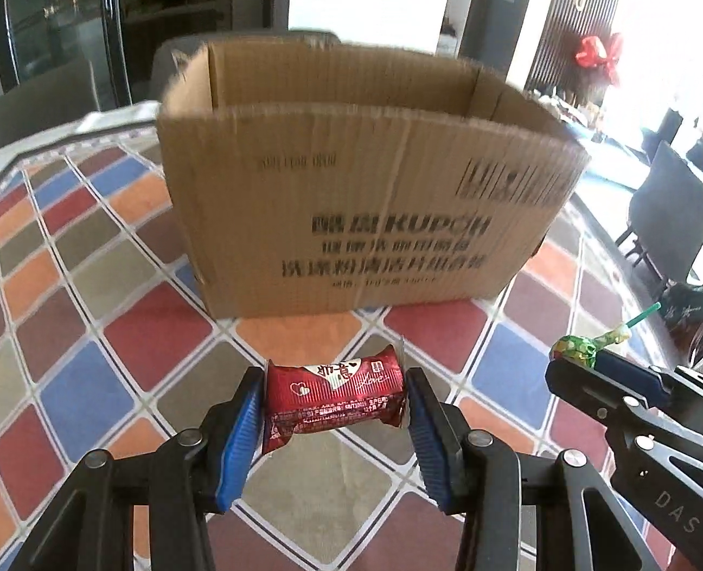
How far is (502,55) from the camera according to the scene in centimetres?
218.0

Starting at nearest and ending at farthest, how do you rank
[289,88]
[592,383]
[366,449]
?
1. [592,383]
2. [366,449]
3. [289,88]

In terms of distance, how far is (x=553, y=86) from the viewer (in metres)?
1.82

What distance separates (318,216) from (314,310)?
0.283 feet

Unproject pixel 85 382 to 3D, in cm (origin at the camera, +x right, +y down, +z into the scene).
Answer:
(-18.2, 6.7, 16.8)

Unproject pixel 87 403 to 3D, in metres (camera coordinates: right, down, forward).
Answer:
(-0.175, 0.079, 0.161)

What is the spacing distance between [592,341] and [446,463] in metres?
0.12

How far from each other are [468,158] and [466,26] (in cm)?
351.2

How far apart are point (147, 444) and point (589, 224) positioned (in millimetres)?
539

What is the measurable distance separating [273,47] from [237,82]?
0.126ft

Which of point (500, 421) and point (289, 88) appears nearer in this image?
point (500, 421)

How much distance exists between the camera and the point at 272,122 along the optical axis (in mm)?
111

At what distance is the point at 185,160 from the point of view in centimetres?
11.5

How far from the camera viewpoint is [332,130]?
4.70 inches

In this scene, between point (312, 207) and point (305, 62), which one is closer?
point (312, 207)

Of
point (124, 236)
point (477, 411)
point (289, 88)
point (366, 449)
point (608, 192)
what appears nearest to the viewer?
point (366, 449)

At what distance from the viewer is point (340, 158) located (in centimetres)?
13.1

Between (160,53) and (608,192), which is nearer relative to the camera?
(160,53)

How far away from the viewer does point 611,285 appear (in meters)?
0.31

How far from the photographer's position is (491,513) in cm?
5.2

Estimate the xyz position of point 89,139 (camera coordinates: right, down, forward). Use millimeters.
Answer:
(-414, -239, 371)

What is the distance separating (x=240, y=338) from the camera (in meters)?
0.21

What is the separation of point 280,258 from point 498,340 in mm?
175
